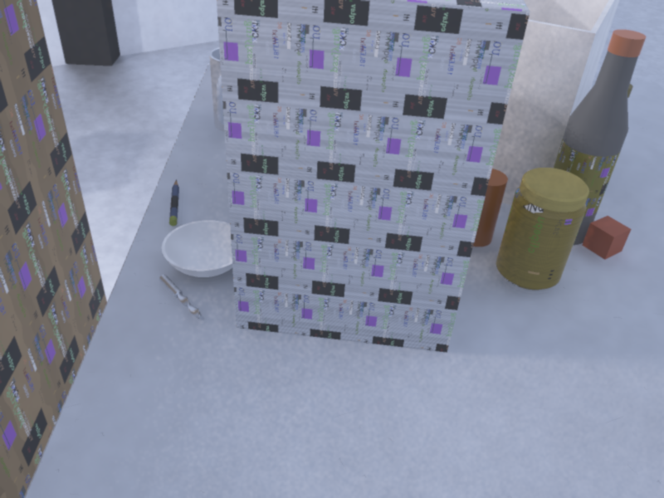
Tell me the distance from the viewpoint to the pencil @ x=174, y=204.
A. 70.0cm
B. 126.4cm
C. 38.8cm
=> A. 70.0cm
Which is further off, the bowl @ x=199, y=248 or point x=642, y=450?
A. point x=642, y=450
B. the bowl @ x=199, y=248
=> B. the bowl @ x=199, y=248
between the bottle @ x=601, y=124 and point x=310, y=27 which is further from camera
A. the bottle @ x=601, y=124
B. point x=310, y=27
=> A. the bottle @ x=601, y=124
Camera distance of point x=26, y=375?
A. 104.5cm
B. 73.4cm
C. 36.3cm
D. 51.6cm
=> A. 104.5cm
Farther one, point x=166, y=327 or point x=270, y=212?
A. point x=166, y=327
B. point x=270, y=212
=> A. point x=166, y=327
